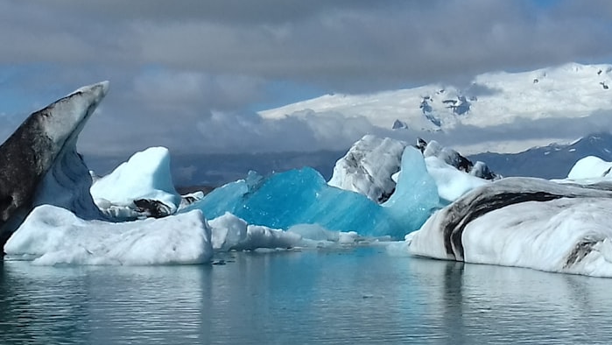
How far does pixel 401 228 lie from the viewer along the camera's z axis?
99.6 feet

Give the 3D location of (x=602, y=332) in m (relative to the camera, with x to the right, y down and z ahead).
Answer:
(2.34, 1.26, 7.73)

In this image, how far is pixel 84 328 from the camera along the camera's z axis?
27.3 feet

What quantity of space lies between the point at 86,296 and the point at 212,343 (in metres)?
4.21

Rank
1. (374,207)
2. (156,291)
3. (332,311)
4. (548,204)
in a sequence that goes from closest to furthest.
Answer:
(332,311)
(156,291)
(548,204)
(374,207)

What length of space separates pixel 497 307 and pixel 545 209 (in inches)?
255

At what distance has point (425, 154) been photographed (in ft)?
142

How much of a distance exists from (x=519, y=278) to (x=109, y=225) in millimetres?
8670

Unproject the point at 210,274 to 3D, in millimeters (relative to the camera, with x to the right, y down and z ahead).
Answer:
(-1441, 1542, 14940)

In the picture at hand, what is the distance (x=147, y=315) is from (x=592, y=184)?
10.4 m

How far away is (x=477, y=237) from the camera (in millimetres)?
16888

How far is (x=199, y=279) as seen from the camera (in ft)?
45.3

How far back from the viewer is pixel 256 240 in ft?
77.8

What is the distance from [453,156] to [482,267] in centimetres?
2834

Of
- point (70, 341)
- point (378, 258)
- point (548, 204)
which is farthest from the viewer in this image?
point (378, 258)

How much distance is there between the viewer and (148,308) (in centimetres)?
986

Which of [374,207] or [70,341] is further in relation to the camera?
[374,207]

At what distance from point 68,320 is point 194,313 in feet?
4.01

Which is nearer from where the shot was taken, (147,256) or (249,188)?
(147,256)

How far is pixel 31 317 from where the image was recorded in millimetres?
9173

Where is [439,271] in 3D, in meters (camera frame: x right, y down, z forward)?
(2.06, 1.54, 15.21)

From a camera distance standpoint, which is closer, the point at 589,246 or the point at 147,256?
the point at 589,246

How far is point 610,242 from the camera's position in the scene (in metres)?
12.9
